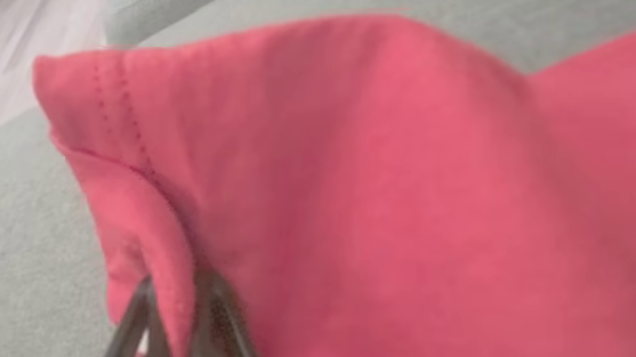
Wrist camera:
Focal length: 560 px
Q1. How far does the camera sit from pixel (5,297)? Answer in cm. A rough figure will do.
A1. 22 centimeters

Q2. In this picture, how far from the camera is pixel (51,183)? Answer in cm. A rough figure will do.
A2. 27 centimeters

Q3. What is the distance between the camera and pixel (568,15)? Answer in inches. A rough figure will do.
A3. 7 inches

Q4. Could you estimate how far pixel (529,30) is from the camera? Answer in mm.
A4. 183 millimeters

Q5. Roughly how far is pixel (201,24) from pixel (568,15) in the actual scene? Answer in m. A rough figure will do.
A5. 0.19 meters

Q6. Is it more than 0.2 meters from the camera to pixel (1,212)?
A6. Yep

